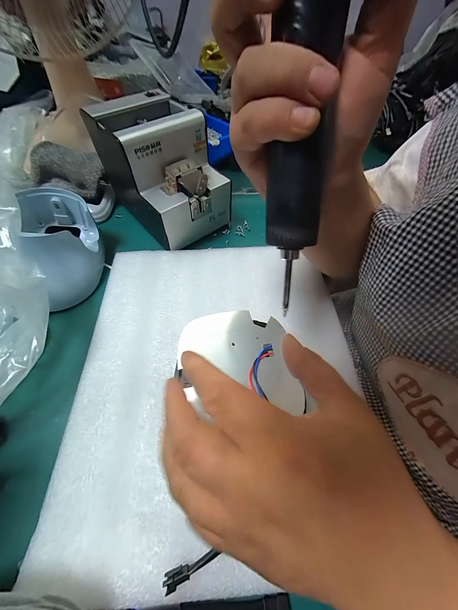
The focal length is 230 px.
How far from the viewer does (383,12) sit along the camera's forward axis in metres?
0.105

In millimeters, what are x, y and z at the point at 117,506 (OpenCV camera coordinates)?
(-95, 172, 195)

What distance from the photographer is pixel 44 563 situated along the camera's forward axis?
177 millimetres

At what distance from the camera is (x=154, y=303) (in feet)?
1.008

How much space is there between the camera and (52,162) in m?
0.380

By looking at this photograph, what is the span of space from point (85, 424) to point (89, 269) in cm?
20.4

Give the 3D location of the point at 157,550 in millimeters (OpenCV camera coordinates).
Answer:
(-56, 193, 180)

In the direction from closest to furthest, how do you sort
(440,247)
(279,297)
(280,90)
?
(280,90)
(440,247)
(279,297)

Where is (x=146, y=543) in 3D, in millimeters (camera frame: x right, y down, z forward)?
(-66, 190, 182)

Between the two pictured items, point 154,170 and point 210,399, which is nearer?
point 210,399

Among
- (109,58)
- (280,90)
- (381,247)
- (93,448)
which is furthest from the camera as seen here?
(109,58)

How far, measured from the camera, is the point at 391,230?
18.7cm

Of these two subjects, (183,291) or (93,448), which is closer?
(93,448)

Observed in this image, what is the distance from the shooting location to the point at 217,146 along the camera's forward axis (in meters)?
0.448

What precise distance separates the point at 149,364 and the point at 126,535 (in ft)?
0.465

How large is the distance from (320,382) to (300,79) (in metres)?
0.151

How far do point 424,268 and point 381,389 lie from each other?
0.421ft

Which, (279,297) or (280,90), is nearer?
(280,90)

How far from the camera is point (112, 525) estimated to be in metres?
0.188

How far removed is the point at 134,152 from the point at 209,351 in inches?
10.20

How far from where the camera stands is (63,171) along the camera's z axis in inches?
15.35

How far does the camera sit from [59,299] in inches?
11.86

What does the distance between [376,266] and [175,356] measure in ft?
0.743
